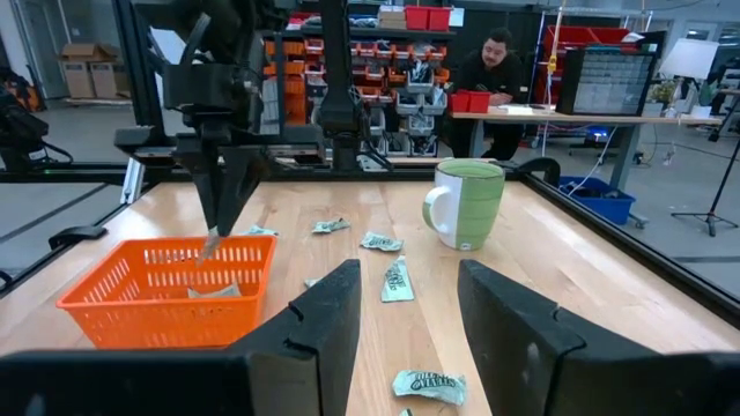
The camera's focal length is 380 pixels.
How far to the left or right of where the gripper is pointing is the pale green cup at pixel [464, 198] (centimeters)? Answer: For the pale green cup at pixel [464, 198]: 10.0 centimeters right.
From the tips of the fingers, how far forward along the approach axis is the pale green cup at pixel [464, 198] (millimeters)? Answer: Something like 334 millimeters.
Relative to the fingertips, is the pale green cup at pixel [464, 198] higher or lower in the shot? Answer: In the shot, the pale green cup at pixel [464, 198] appears higher than the fingertips.
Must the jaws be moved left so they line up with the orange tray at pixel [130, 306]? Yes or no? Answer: Yes
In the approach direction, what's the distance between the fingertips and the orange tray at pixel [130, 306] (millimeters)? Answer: That'd be 140 millimeters.
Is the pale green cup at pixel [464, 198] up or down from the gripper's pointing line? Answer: In the gripper frame, the vertical direction toward the pale green cup at pixel [464, 198] is down.
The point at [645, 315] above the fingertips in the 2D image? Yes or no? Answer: No.
